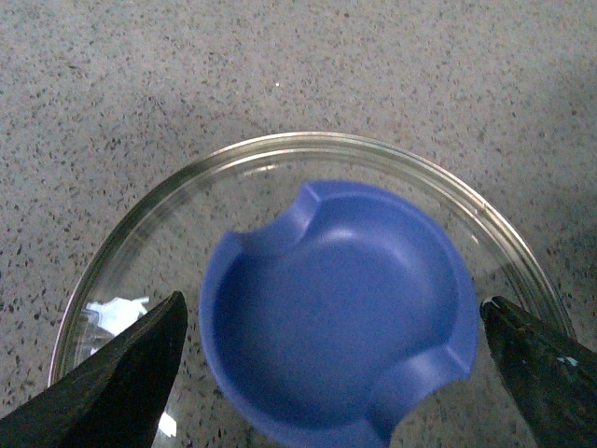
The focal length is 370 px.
Q: left or right of the jaws: the lid at column 239, row 187
A: Left
Q: Along the gripper's pointing direction, how far is the fingertip plane from the lid at column 239, row 187? No need to be exact.
A: 0.06 m
